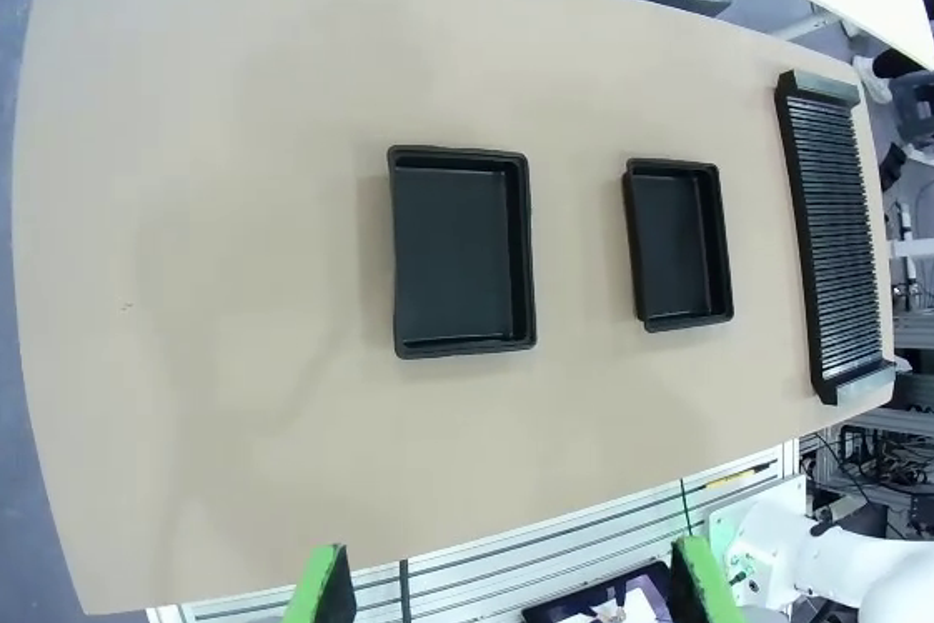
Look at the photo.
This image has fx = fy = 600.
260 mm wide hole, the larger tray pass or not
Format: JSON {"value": true}
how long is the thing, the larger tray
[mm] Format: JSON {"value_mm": 191}
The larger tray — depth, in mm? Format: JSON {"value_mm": 563}
